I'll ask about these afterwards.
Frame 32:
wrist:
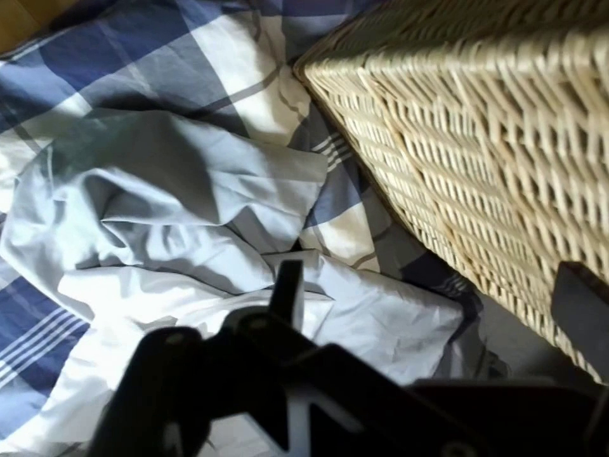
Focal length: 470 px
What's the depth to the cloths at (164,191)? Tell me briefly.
Somewhere near 51.6 centimetres.
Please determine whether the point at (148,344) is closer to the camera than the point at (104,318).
Yep.
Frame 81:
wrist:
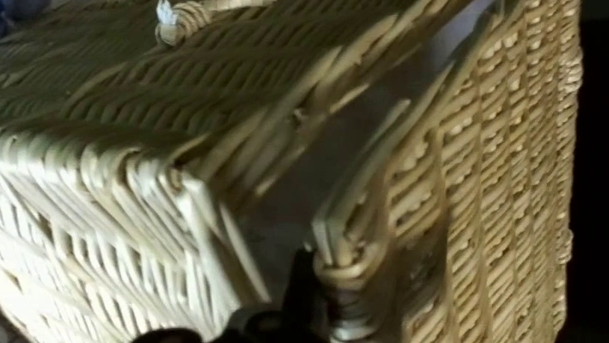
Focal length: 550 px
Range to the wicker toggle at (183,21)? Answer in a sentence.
I'd estimate 34.4 centimetres.
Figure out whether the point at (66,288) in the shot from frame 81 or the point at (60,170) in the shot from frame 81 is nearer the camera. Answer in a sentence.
It looks like the point at (60,170) in the shot from frame 81 is nearer.
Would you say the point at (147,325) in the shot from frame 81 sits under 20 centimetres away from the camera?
Nope.
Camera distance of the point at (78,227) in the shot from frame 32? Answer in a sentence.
I'd estimate 52.8 centimetres.
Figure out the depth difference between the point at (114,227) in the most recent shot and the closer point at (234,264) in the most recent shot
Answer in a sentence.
It's 5.4 centimetres farther away.
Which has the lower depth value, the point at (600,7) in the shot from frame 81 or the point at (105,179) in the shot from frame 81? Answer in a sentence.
The closer one is the point at (105,179) in the shot from frame 81.
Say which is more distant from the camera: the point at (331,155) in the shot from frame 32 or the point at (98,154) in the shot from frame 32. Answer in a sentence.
The farther one is the point at (331,155) in the shot from frame 32.
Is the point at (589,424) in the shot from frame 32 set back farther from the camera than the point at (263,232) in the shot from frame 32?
Nope.
